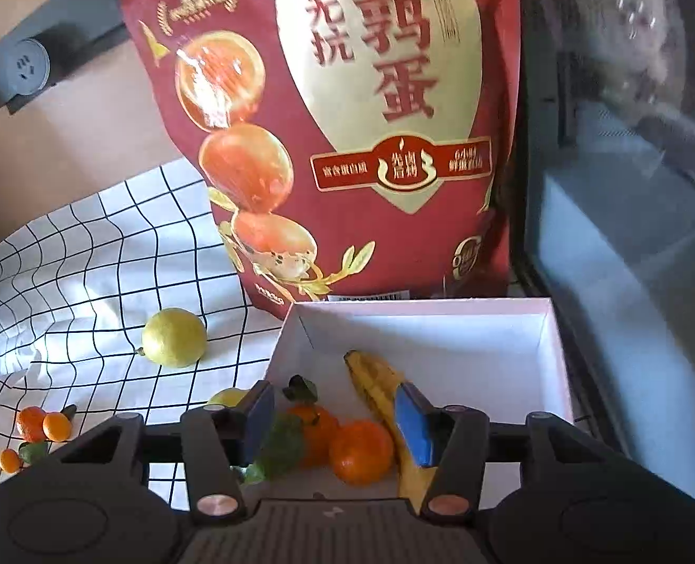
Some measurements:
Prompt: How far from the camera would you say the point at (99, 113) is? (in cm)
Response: Around 31.5 centimetres

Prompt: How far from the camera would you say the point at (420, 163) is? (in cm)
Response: Around 23.7 centimetres

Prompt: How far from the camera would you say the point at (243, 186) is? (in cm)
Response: Around 27.5 centimetres

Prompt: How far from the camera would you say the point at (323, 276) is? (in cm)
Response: Around 30.6 centimetres

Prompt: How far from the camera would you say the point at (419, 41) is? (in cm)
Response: Around 19.3 centimetres

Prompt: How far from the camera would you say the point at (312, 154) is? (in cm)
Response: Around 24.6 centimetres

